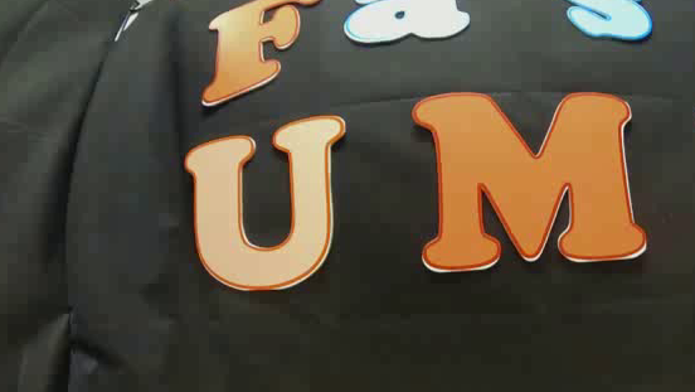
Operator: Along the viewing direction, how far away is the surface at <202, 332>? Tell me briefly.
Robot: About 0.668 m.
Operator: Distance of the surface at <364, 178> from the lens? Answer in a sentence.
Robot: The depth is 0.656 m.
Operator: How far is the surface at <429, 347> from me, looking through this camera? Tell me briefly.
Robot: Around 0.585 m.
Operator: Is the surface at <329, 17> in excess of 2 m from the lens? Reply YES or NO.
Robot: NO
Operator: How far off is the surface at <487, 67> from whoever took this picture? Tell me briefly.
Robot: 0.658 m from the camera.
Operator: In terms of distance to the camera, which is greater: the surface at <130, 135> or the surface at <96, 325>? Answer in a sentence.
Robot: The surface at <130, 135> is more distant.
